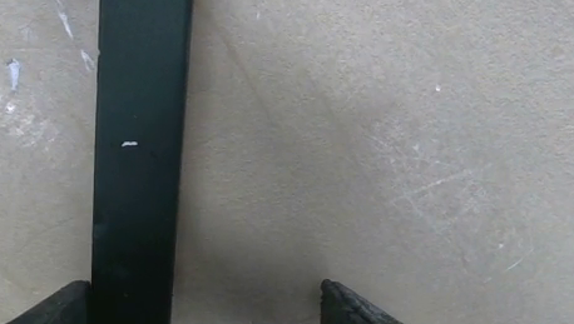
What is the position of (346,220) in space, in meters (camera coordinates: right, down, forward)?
(0.016, 0.016, 0.150)

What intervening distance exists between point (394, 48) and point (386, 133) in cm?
2.1

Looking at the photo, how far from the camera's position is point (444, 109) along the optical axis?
0.14m

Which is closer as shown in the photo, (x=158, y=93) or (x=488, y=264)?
(x=158, y=93)

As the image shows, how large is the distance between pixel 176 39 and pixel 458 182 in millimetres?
81

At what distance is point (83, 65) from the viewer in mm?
138

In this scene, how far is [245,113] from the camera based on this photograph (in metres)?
0.14

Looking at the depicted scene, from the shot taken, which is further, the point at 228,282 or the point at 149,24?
the point at 228,282

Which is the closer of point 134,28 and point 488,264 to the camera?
point 134,28

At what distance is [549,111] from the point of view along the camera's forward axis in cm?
14.7

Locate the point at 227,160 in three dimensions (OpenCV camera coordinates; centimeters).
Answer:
(-1.6, 0.0, 14.5)

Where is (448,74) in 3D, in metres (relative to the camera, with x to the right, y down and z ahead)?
(0.039, -0.022, 0.144)

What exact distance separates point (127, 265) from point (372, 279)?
0.07m

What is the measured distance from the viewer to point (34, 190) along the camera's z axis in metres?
0.14

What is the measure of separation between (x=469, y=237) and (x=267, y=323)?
6.0cm

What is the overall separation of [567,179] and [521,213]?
0.045ft

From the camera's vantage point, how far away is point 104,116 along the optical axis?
0.403ft

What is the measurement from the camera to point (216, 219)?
0.485ft

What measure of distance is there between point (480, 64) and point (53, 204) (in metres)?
0.12

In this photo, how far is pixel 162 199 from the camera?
0.13m

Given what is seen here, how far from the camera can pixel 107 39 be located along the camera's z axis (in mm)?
121
